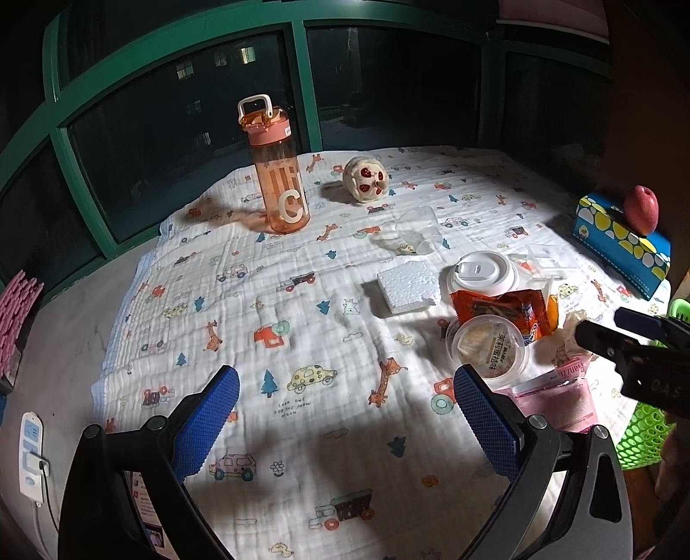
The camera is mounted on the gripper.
the spot at <559, 225> range from camera: 39.6 cm.
straight-line distance the spot at <431, 348> to the spot at <232, 506>: 25.2 cm.
viewer distance to the spot at <497, 256>: 29.3 cm.
